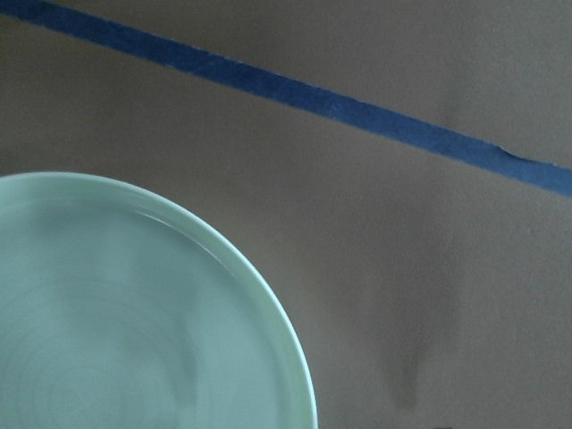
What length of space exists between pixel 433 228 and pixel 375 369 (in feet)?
0.195

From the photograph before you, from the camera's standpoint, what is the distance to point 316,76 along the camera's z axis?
15.7 centimetres

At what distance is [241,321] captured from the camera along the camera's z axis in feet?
0.524

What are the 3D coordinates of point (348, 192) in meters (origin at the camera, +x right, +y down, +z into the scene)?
(0.024, -0.009, 0.159)

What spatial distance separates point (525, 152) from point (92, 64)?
0.552 ft

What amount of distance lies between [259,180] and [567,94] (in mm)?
118

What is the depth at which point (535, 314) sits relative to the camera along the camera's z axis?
0.158m

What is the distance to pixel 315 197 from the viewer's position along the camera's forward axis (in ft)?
0.525

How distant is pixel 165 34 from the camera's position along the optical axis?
0.521 ft

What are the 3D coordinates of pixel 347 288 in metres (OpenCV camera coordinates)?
(0.024, 0.028, 0.162)

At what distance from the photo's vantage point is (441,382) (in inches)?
6.38

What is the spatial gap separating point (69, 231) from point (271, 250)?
3.07 inches

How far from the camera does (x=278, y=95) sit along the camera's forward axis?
15.8 cm

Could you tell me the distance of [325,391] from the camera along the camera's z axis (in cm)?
16.5

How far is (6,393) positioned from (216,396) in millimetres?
85

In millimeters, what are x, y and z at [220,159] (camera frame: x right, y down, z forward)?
(-26, -22, 161)

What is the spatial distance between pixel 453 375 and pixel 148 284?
123mm

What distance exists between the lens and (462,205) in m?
0.157
